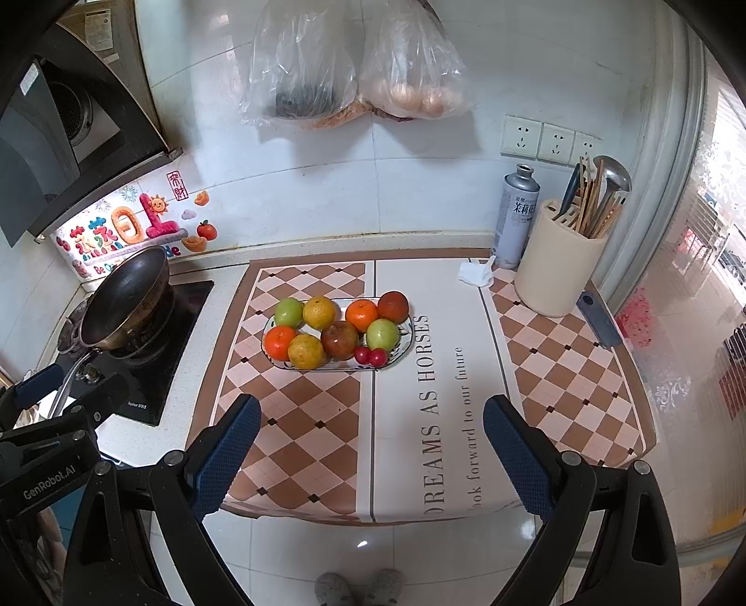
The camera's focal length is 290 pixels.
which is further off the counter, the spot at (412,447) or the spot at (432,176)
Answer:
It's the spot at (432,176).
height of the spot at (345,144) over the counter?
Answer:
It's 26.9 centimeters up.
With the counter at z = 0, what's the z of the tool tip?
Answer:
The tips are 30.4 centimeters up.
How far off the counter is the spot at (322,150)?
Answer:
It's 26.2 centimeters up.
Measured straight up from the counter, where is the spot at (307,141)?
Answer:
Its height is 28.6 centimeters.
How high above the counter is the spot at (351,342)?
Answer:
Its height is 4.7 centimeters.
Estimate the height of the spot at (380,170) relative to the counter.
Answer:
Its height is 20.4 centimeters.
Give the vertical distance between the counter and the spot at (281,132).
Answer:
Its height is 31.5 centimeters.
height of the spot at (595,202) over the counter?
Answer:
It's 24.9 centimeters up.
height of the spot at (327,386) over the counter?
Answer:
It's 0.0 centimeters up.
